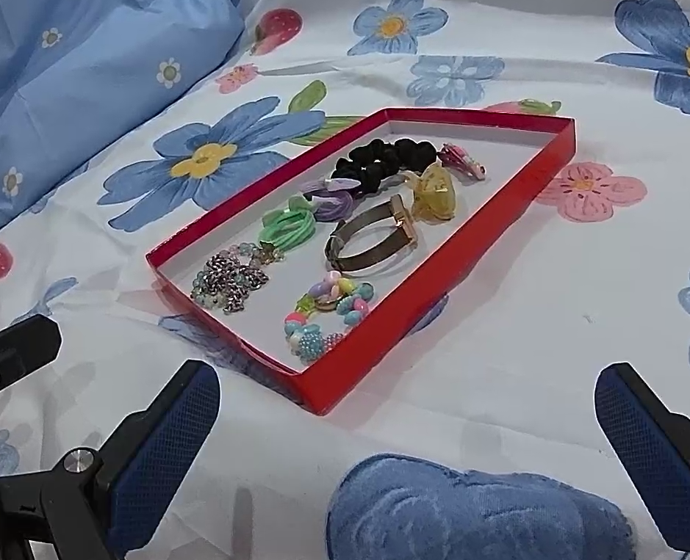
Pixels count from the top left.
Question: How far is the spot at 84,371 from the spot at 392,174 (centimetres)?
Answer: About 27.6 centimetres, straight-line.

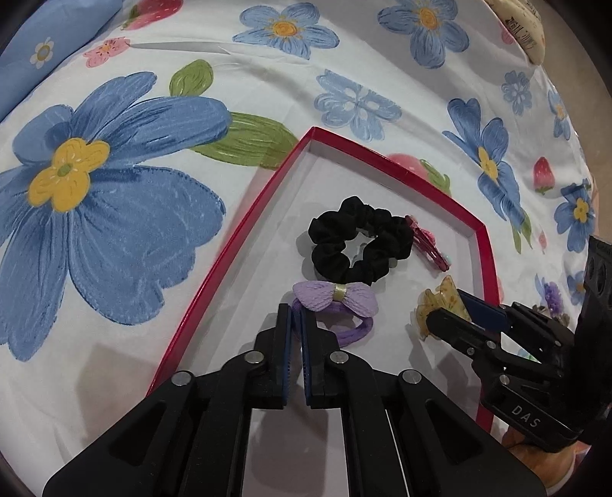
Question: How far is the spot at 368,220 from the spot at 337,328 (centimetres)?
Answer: About 7.4 centimetres, straight-line.

